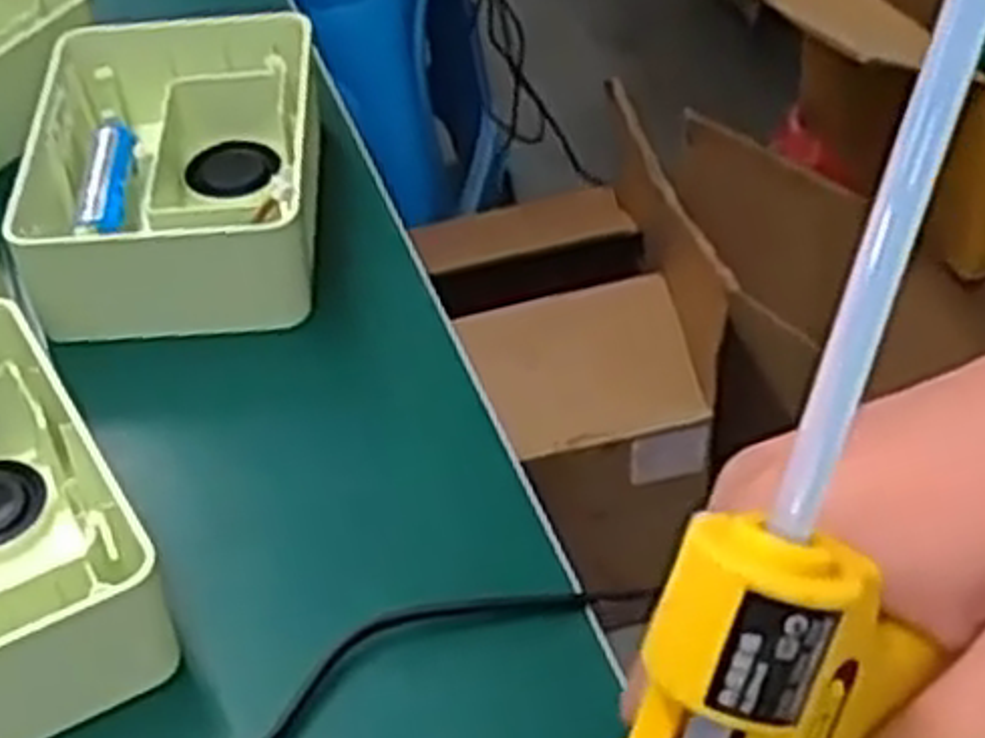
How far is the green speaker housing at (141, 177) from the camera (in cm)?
55.3
